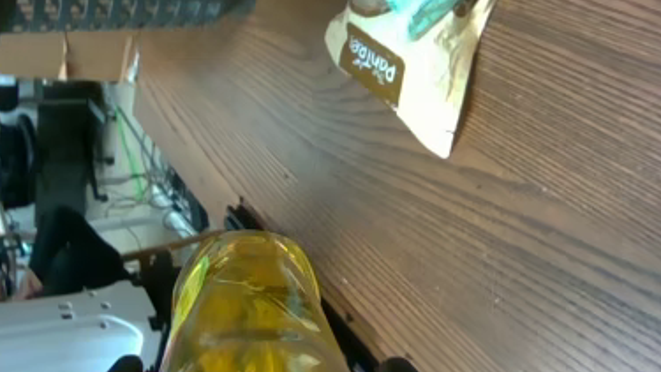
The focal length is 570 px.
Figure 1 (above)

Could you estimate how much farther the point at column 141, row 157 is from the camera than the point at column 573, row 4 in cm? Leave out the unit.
304.9
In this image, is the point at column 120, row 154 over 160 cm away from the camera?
yes
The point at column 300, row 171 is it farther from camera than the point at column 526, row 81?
yes
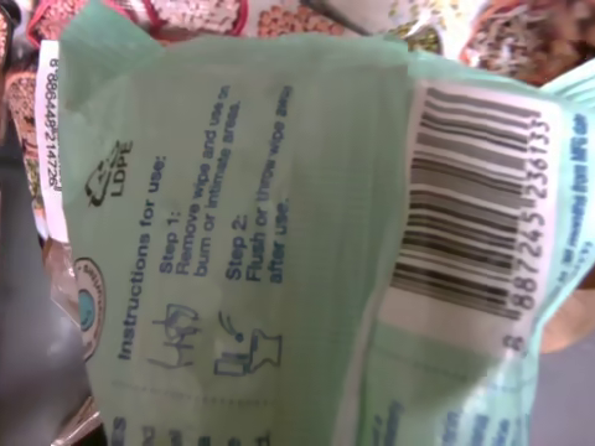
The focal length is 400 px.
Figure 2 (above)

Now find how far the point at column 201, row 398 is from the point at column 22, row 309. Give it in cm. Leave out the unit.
8.9
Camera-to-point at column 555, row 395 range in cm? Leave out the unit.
9.7
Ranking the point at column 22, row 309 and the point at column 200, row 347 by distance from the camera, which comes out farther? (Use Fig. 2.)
point at column 22, row 309
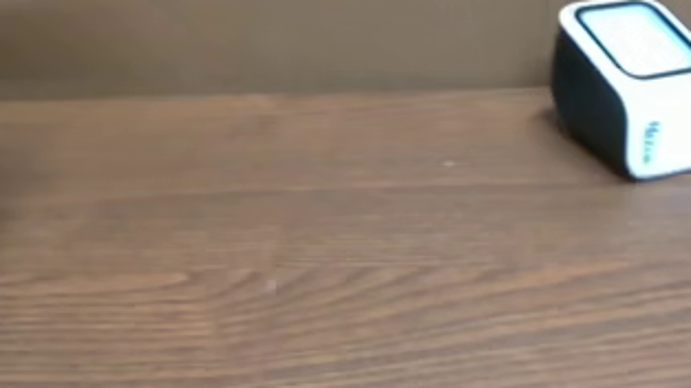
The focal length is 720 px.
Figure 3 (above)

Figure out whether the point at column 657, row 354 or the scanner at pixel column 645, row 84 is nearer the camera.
point at column 657, row 354
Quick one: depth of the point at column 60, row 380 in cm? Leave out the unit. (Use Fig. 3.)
33.9
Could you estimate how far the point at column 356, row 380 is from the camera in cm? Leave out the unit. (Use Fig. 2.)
5.2
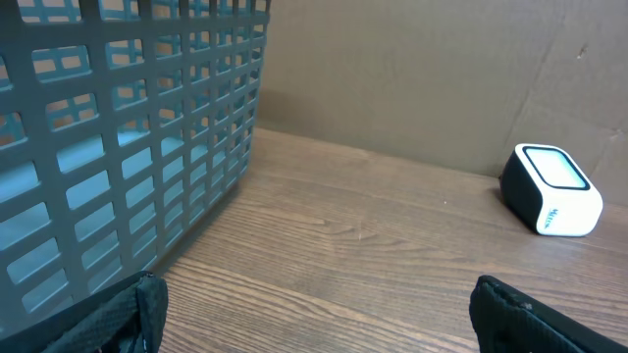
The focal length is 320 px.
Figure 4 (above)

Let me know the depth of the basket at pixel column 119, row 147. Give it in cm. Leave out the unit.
18.8
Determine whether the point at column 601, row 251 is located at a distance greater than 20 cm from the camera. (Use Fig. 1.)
yes
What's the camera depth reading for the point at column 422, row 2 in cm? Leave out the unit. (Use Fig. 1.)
35.5
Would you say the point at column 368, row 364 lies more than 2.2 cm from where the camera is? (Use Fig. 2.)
yes
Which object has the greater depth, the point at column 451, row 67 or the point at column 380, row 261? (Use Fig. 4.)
point at column 451, row 67
